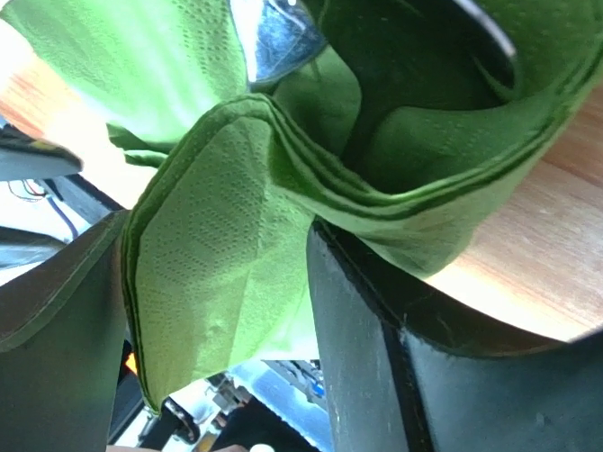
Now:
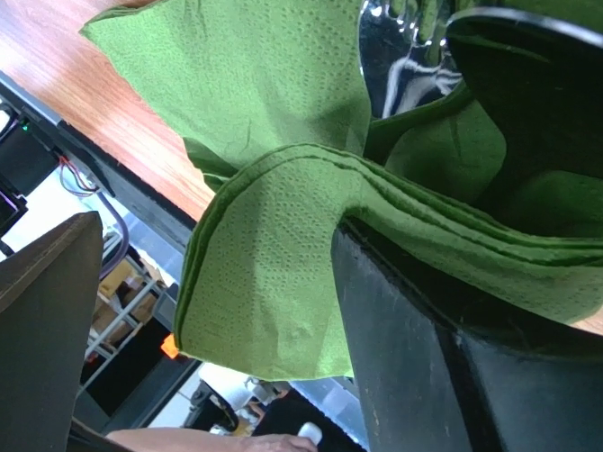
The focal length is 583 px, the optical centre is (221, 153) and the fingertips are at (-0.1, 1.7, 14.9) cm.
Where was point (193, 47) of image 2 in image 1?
[94, 19]
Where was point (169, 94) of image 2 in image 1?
[85, 74]
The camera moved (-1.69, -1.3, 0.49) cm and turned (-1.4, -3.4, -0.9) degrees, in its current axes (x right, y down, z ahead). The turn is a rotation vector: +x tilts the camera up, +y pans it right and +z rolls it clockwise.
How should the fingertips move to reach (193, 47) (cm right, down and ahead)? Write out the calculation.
In image 1: (94, 19)
Lens distortion: small
Without the rotation = (94, 19) rotated by (1.4, 3.4, 0.9) degrees = (131, 4)
Parallax in x = 131 − 193 = -62 px
Pixels from centre = 131 − 221 = -90 px
Depth = (focal length × move right − pixels from centre × move ahead) / parallax = (583 × (-1.69) − (-90) × 0.49) / (-62) = (-985.27 − (-44.1)) / (-62) = -941.17 / (-62) = 15.2 cm
Right of the camera = (x − centre x) × depth / focal length = (193 − 221) × 15.2 / 583 = -0.7 cm
Down from the camera = (y − centre y) × depth / focal length = (47 − 153) × 15.2 / 583 = -2.8 cm
From the fingertips = (right, down, depth) − fingertips = (-0.7, -2.8, 15.2) − (-0.1, 1.7, 14.9) = (-0.6, -4.5, 0.3) cm
Would closing now pinch that exact spot? no
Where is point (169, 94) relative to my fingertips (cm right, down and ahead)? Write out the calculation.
In image 1: (85, 74)
Lens distortion: small
Without the rotation = (85, 74) rotated by (1.4, 3.4, 0.9) degrees = (122, 59)
Parallax in x = 122 − 169 = -47 px
Pixels from centre = 122 − 221 = -99 px
Depth = (focal length × move right − pixels from centre × move ahead) / parallax = (583 × (-1.69) − (-99) × 0.49) / (-47) = (-985.27 − (-48.51)) / (-47) = -936.76 / (-47) = 19.9 cm
Right of the camera = (x − centre x) × depth / focal length = (169 − 221) × 19.9 / 583 = -1.8 cm
Down from the camera = (y − centre y) × depth / focal length = (94 − 153) × 19.9 / 583 = -2.0 cm
From the fingertips = (right, down, depth) − fingertips = (-1.8, -2.0, 19.9) − (-0.1, 1.7, 14.9) = (-1.7, -3.7, 5.0) cm
Would closing now pinch that exact spot? no
